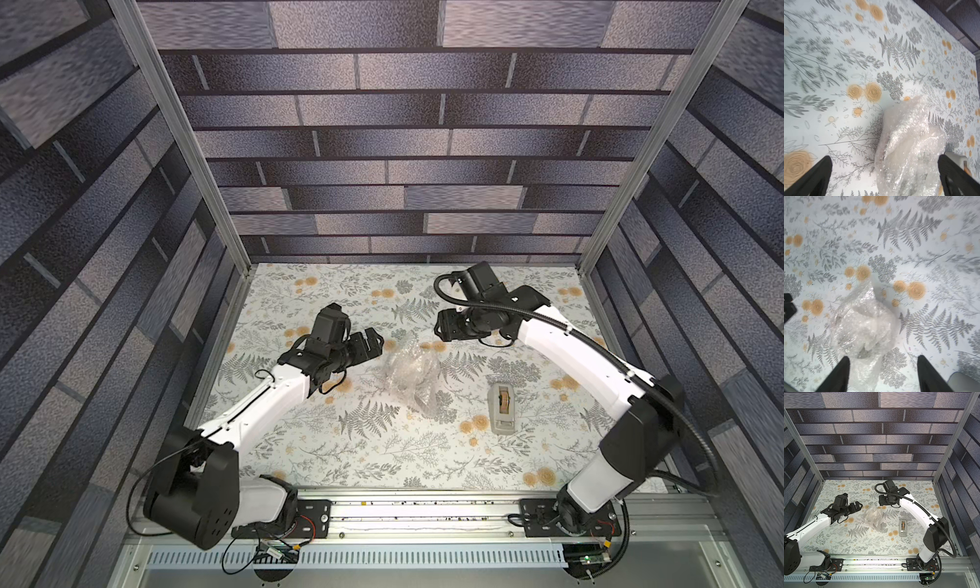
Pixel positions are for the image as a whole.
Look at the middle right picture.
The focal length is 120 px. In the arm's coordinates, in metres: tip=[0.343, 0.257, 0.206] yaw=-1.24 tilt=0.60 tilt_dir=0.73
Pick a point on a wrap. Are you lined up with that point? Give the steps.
Wrap: at (863, 328)
Spot straight below the gripper: (903, 326)
Error right in the image ≈ -0.075 m
Error up in the image ≈ 0.003 m
Image right, in the arm's axes = (cos(yaw), sin(yaw)) = (cos(-1.24), sin(-1.24)) = (0.325, -0.946)
Image up, in the arm's axes = (-sin(yaw), cos(yaw)) = (0.946, 0.325)
Move = error right · image right + error up · image up = -0.075 · (0.325, -0.946) + 0.003 · (0.946, 0.325) = (-0.022, 0.072) m
Goal = tip + move = (0.343, 0.257) + (-0.022, 0.072) = (0.321, 0.329) m
Length of the move = √((-0.022)² + 0.072²) = 0.075 m
Lined up (within 0.02 m)? 0.075 ≥ 0.02, so no
